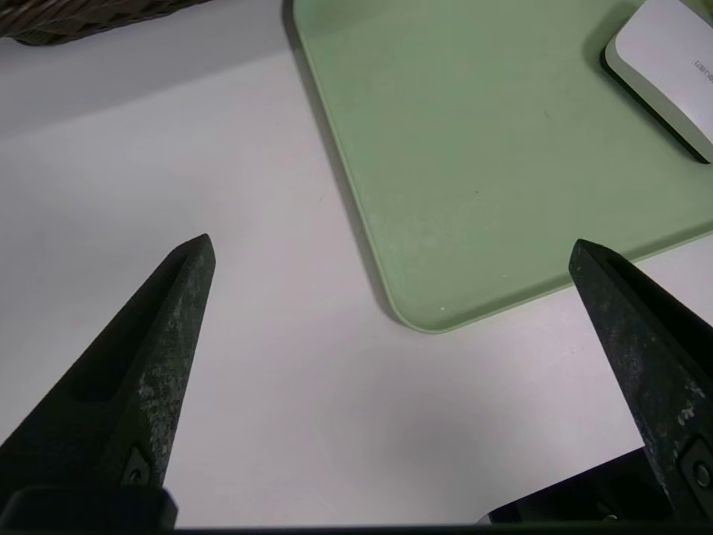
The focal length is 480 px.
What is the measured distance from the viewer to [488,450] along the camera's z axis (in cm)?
35.5

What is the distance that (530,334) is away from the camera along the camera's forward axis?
14.06 inches

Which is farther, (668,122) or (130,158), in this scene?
(668,122)

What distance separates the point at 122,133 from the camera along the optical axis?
1.072 feet

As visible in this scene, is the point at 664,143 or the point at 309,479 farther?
the point at 664,143

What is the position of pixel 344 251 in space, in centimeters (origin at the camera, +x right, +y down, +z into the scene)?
(-0.8, -1.1, 34.2)

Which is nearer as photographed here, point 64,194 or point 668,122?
point 64,194

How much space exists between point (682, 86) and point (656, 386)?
1.105 feet

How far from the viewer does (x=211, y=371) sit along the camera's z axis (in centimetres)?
33.3

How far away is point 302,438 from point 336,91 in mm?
249

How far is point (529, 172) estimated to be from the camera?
0.356 metres

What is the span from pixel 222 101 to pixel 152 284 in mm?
266

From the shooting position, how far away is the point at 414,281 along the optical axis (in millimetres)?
347

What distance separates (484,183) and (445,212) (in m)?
0.036

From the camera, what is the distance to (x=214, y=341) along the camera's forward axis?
13.13 inches

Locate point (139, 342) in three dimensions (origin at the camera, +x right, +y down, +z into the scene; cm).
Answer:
(-4.0, 1.4, 8.7)

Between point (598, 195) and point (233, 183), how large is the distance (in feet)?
0.889

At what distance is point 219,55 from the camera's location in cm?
33.3

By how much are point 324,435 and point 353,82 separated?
25.3 centimetres

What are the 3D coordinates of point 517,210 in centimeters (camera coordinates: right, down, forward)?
(11.9, -4.2, 35.5)

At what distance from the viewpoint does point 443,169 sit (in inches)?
13.74
